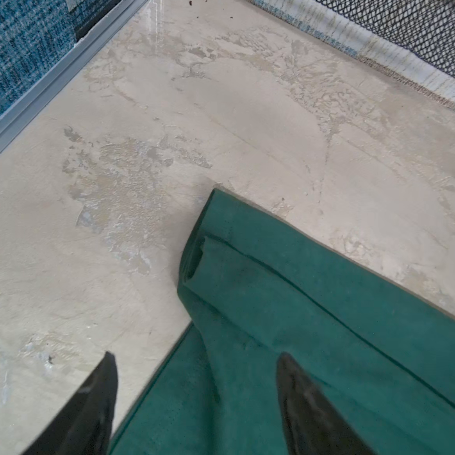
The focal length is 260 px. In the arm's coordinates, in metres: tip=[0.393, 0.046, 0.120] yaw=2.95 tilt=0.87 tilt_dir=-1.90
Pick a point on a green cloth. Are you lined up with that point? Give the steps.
Green cloth: at (434, 392)
Where the gripper would land if it went straight down: (170, 349)
Error right in the picture ~ 0.203 m
Error up in the picture ~ -0.031 m
Picture right, in the arm's axes = (cos(yaw), sin(yaw)) = (cos(2.95), sin(2.95)) = (-0.982, 0.190)
Picture up, in the arm's axes = (-sin(yaw), cos(yaw)) = (-0.190, -0.982)
Move = error right * picture right + error up * picture up = 0.203 * (-0.982, 0.190) + (-0.031) * (-0.190, -0.982) = (-0.193, 0.069) m
Goal = tip + move = (0.393, 0.046) + (-0.193, 0.069) = (0.200, 0.115) m
Length of the move = sqrt((-0.193)**2 + 0.069**2) = 0.205 m
Lined up (within 0.02 m)? 0.205 >= 0.02, so no
